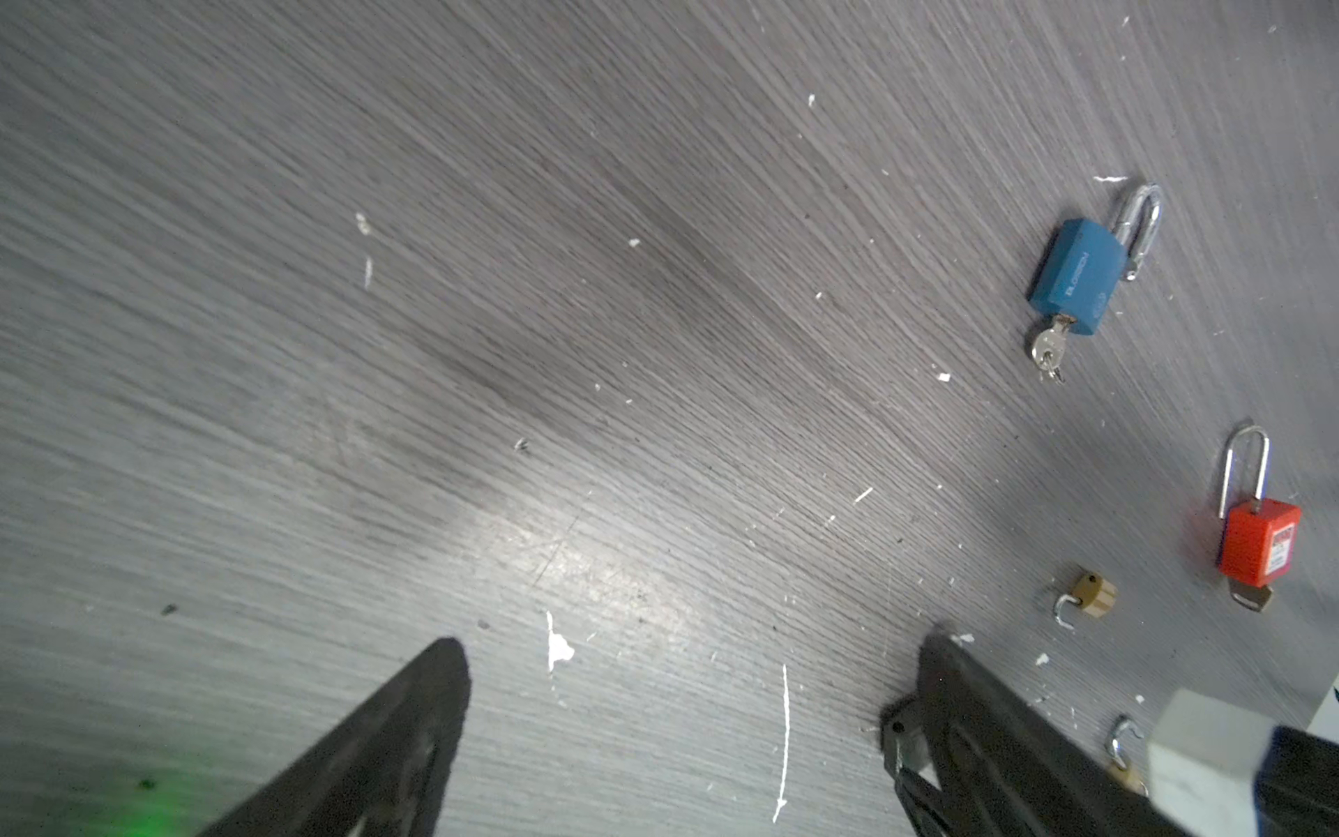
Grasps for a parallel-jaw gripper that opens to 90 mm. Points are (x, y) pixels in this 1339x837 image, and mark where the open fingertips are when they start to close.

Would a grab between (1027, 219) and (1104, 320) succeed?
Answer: Yes

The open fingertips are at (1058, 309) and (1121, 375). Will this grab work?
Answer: No

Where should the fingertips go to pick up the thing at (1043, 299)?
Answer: [[1022, 402], [1094, 195]]

